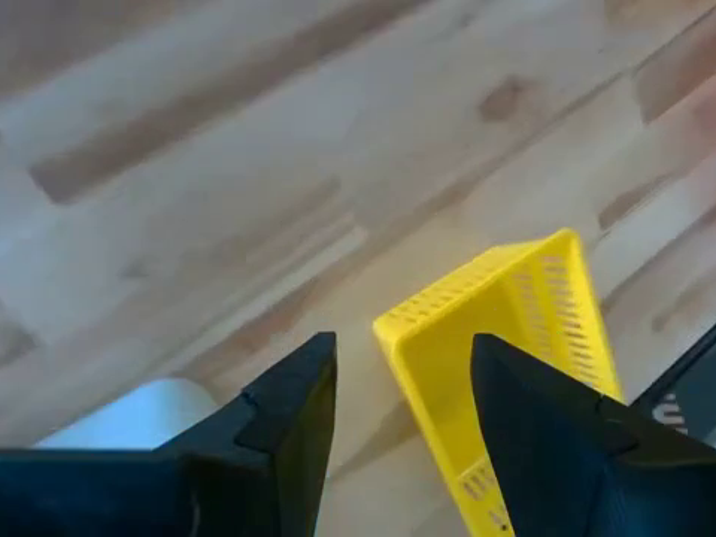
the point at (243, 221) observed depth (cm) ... 23
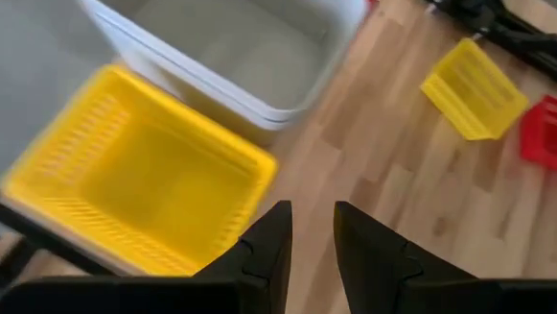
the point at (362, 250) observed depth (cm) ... 8
